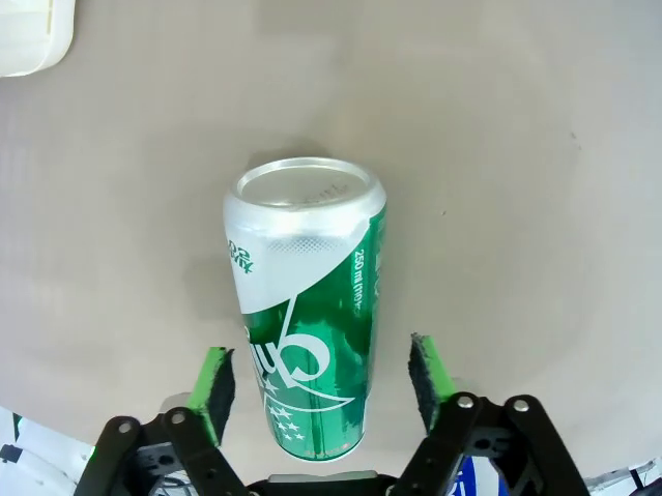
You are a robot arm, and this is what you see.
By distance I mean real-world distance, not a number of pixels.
What's the distance between point x=389, y=183 and point x=31, y=436? 55.5 cm.
Checking: how far is point x=53, y=236 from my camera right now? 15.9 cm.
How far back from the lens is point x=61, y=208? 15.1 cm.
Is point x=31, y=436 nearer the camera than point x=389, y=183, or is it the reverse? Point x=389, y=183.
what depth is point x=133, y=242 at 16.0 cm.
